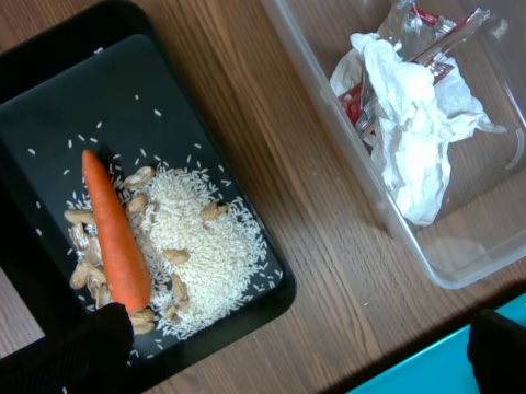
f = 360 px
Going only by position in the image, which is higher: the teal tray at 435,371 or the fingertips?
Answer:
The fingertips
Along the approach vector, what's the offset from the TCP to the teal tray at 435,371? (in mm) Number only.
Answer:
156
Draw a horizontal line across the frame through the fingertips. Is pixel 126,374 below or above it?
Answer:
Below
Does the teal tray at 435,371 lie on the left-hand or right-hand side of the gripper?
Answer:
right
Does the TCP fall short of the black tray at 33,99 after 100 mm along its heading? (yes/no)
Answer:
Yes
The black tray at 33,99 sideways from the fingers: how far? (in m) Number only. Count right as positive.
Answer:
-0.222
